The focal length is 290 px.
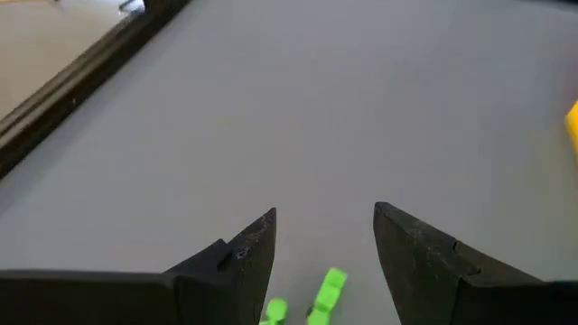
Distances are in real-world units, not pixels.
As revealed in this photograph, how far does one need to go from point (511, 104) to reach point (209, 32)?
31.9 centimetres

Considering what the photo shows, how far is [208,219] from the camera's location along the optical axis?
205mm

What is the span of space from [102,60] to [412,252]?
0.321 metres

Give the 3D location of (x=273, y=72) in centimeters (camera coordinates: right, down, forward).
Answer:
(-1.8, -9.2, 29.1)

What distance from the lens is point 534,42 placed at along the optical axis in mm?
328

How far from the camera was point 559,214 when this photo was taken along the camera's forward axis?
0.214m

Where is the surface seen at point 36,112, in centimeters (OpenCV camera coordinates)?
(-21.3, -4.4, 24.1)

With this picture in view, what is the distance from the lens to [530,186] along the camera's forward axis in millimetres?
226

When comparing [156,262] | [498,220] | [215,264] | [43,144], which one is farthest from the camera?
[43,144]

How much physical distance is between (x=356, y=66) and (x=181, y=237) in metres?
0.230

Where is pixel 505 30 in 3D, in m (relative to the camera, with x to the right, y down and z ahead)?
(0.252, -0.159, 0.341)

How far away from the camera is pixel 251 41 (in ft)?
1.044

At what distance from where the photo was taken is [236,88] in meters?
0.278

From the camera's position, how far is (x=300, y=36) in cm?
32.5

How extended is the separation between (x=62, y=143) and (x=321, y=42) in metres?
0.264

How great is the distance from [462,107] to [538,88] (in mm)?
90

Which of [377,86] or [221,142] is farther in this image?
[377,86]

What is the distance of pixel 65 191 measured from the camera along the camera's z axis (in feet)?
0.703

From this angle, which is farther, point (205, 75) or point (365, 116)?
point (205, 75)

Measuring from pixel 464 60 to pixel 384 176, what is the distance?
184 mm

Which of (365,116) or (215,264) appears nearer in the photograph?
(215,264)

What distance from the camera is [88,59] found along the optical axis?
27.8cm

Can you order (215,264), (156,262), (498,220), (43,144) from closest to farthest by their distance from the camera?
(215,264)
(156,262)
(498,220)
(43,144)
